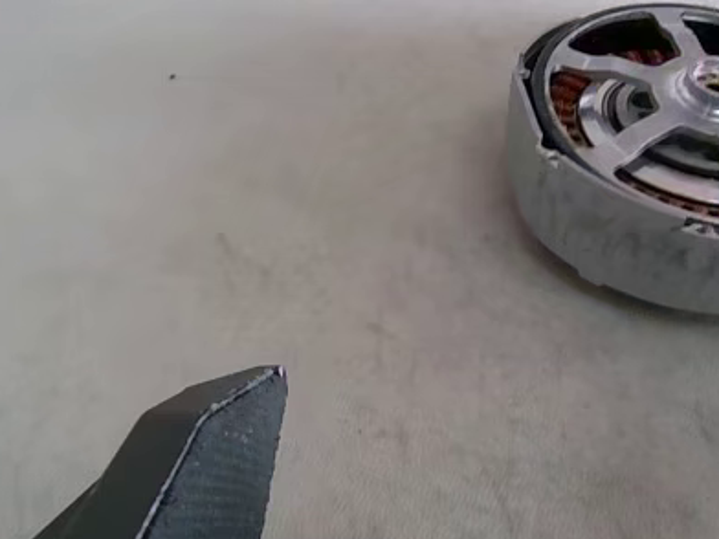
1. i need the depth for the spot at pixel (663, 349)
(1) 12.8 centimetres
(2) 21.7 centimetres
1
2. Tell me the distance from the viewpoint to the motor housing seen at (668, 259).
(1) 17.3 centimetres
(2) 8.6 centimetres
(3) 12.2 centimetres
3
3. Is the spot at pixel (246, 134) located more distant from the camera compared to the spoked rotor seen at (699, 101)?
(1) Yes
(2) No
1
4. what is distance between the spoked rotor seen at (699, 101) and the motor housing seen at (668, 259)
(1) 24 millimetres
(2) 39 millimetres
2
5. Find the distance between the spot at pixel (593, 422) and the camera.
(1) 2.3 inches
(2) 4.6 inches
2
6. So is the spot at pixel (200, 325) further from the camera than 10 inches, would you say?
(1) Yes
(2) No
2
